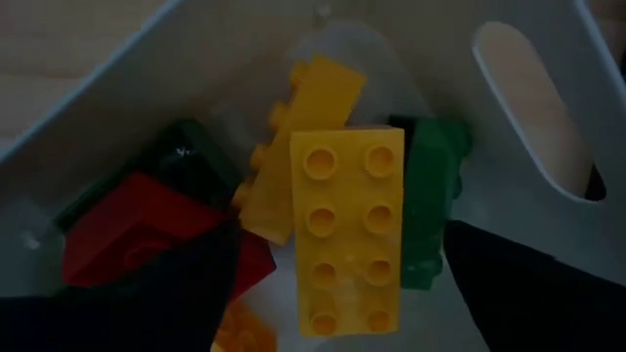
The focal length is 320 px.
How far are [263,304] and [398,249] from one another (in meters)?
0.09

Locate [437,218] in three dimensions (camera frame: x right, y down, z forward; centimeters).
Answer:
(4.4, 1.5, 11.5)

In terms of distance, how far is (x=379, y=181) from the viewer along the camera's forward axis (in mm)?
90

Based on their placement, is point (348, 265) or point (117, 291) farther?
point (348, 265)

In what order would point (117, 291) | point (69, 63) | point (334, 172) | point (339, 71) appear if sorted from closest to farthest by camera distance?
1. point (117, 291)
2. point (334, 172)
3. point (339, 71)
4. point (69, 63)

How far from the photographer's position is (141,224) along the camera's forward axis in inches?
3.48

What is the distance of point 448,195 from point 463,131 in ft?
0.09

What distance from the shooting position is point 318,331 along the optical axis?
9.8cm

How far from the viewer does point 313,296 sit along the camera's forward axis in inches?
3.82

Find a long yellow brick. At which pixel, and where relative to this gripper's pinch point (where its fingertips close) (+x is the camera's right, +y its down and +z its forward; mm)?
(348, 230), offset (-1, -3, -16)

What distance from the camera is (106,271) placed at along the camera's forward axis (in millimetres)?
91

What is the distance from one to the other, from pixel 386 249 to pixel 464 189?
0.07m

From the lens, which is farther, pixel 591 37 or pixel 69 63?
pixel 69 63

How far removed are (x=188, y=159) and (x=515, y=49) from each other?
0.14 metres

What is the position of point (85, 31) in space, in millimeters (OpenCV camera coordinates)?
(-94, -60, 128)

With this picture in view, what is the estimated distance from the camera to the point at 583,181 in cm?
14.9

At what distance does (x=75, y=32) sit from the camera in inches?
5.05

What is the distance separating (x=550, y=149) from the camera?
0.14 metres
